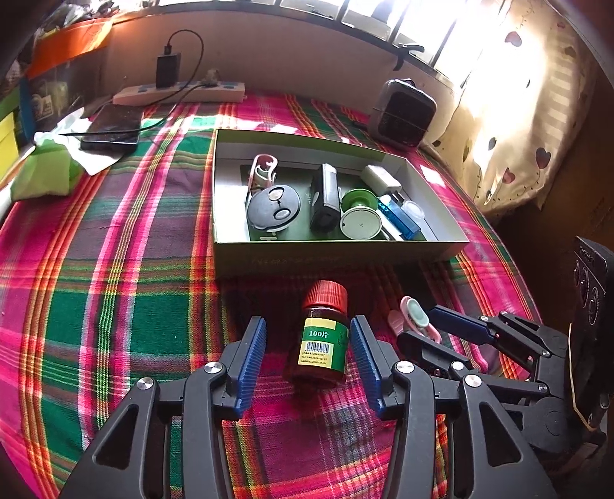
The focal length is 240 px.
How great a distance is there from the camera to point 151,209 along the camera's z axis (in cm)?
15.8

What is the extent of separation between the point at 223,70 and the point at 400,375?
58.8 cm

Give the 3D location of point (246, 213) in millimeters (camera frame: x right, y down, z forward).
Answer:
(-47, -38, 182)

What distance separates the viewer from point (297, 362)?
10.2 cm

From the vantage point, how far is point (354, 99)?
0.484 metres

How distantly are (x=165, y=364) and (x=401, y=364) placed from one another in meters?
0.116

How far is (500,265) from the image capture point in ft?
0.934

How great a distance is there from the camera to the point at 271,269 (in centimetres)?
14.6

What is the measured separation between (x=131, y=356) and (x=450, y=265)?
11.58 inches

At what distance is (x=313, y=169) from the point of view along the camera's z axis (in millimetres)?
250

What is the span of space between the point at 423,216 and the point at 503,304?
0.169 m

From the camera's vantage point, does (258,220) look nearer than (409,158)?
Yes

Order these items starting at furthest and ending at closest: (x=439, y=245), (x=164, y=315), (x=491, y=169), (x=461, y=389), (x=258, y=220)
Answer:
(x=491, y=169) > (x=439, y=245) > (x=258, y=220) > (x=164, y=315) > (x=461, y=389)

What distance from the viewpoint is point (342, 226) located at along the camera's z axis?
0.624 feet

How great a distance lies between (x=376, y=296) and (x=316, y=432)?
0.352 feet

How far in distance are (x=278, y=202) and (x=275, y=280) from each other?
5.8 cm

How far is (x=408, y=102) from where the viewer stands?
1.080ft

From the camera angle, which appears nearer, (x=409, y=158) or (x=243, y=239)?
(x=243, y=239)

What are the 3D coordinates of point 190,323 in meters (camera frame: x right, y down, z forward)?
(-0.067, 0.036, 0.122)

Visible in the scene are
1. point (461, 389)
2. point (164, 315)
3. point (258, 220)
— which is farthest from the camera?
point (258, 220)

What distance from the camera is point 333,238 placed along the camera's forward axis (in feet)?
0.633

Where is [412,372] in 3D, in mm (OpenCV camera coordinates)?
(37, 39, 71)
